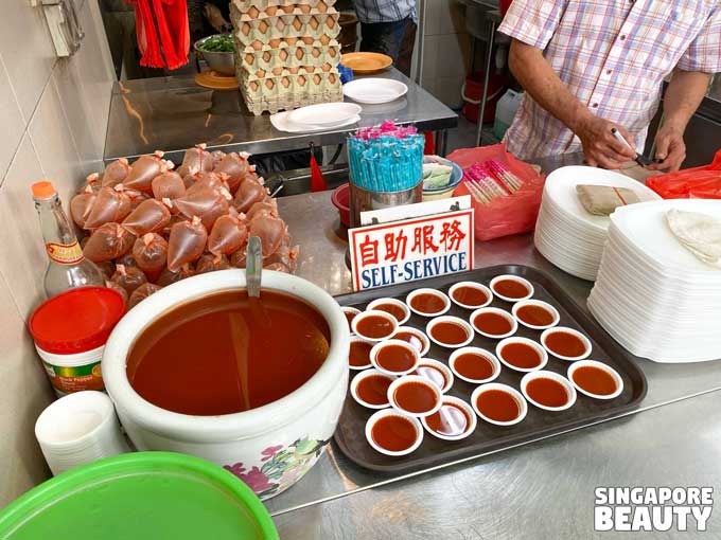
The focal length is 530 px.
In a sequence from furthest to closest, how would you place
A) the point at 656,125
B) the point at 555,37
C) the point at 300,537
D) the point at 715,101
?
the point at 656,125, the point at 715,101, the point at 555,37, the point at 300,537

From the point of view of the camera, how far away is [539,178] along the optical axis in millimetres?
1443

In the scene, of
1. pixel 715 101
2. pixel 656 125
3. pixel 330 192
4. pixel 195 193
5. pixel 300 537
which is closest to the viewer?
pixel 300 537

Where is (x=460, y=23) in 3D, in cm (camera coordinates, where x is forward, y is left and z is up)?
(514, -97, 239)

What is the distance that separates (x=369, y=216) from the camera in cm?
114

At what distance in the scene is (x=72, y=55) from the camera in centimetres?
156

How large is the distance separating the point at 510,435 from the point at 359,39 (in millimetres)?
4536

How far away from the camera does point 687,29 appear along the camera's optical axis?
1.86 m

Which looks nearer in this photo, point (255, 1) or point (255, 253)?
point (255, 253)

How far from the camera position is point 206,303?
84cm

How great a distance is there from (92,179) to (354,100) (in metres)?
1.50

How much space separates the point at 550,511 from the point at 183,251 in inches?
30.2

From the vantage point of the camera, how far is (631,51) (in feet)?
6.27

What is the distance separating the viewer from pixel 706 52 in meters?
1.92

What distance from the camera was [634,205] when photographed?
109 centimetres

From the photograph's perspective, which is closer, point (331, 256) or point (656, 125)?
point (331, 256)

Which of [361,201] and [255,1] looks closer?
[361,201]

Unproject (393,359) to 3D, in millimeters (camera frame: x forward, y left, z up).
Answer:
(1007, -63, -170)

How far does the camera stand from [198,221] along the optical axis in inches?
40.1

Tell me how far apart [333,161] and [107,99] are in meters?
1.08

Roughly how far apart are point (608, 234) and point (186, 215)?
2.81ft

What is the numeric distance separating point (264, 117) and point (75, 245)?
5.28ft

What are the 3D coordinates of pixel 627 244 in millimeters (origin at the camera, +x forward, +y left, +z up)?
(994, -500, 49)
